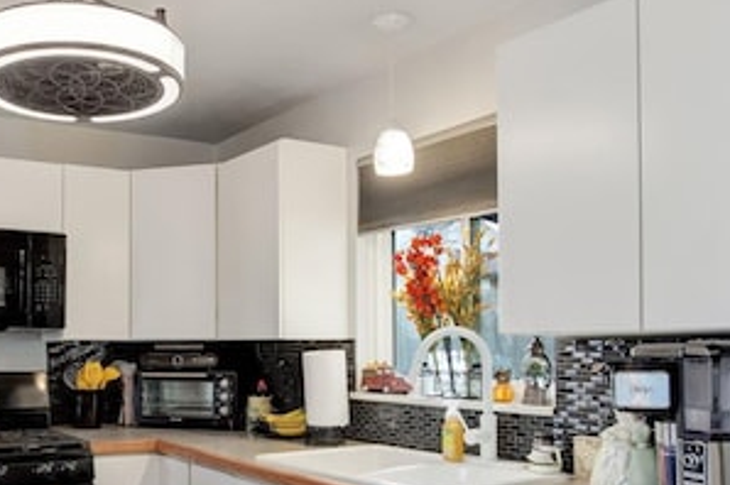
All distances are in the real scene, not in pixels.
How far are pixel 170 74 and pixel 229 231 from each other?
146 cm

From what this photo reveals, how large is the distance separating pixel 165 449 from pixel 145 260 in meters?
0.90

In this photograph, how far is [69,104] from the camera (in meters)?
2.18

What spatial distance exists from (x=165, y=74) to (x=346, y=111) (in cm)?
149

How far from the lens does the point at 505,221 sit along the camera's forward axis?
2.28m

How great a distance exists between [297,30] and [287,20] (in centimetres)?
9

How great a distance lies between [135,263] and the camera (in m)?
3.45

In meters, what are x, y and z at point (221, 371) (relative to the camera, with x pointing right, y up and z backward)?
(-0.64, -0.57, -3.47)

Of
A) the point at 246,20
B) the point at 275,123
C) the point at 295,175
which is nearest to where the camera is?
the point at 246,20

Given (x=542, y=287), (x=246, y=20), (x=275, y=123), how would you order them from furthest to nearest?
(x=275, y=123), (x=246, y=20), (x=542, y=287)

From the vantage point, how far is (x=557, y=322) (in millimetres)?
2130

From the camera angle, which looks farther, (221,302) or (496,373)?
(221,302)

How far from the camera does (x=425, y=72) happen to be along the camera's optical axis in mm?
3059

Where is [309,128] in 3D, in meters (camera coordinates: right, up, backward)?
(-0.26, 0.49, -3.58)

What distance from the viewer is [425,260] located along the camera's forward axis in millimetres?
3017

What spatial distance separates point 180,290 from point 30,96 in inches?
57.0

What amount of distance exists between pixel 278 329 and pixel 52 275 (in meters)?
0.98

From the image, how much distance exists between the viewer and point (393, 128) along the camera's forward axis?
9.02 feet

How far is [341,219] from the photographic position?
3.31m

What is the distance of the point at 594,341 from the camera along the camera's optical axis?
242 centimetres

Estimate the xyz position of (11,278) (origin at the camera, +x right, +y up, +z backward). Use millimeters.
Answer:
(-1446, -131, -3071)

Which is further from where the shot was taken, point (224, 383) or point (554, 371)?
point (224, 383)
